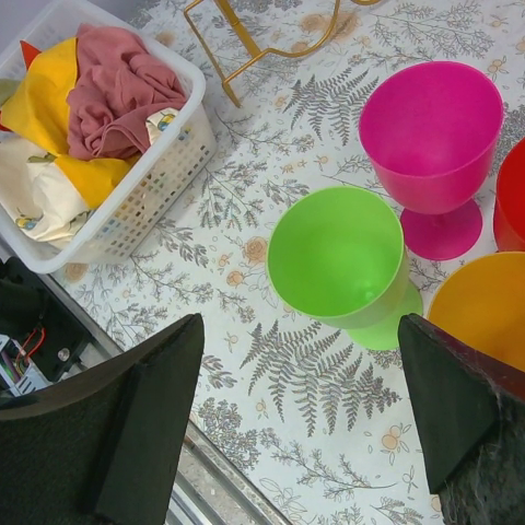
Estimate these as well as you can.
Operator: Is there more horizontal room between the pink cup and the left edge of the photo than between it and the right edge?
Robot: yes
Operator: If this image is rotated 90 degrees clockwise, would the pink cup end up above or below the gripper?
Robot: below
